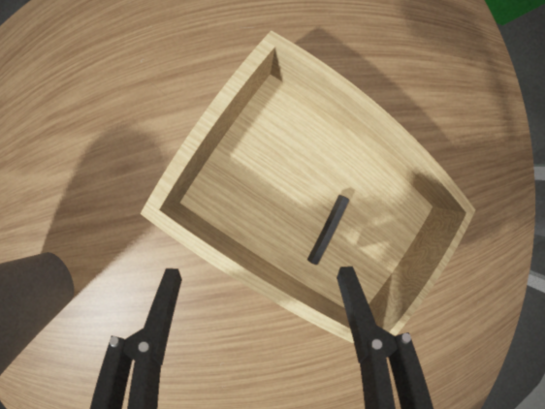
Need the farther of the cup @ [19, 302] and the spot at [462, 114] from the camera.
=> the spot at [462, 114]
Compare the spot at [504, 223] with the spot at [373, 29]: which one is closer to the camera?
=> the spot at [373, 29]
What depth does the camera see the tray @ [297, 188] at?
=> ~5.6 inches
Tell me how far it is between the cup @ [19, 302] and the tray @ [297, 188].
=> ~7.2 inches
